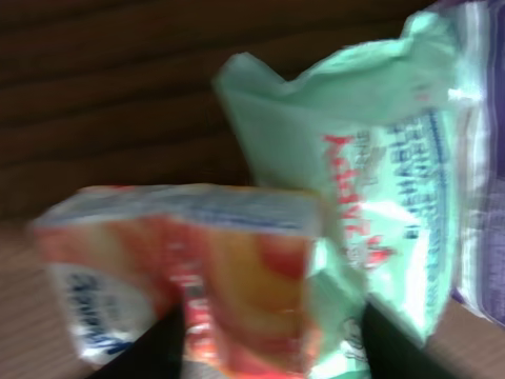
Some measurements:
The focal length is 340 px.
Q: Suppose someone pokes the packet at column 347, row 131 so it slides left in the picture; does it go away from the centre or toward the centre of the frame?
A: toward the centre
Q: If you push the packet at column 347, row 131 toward the centre of the photo, on which side of it are you, right or left?
A: right
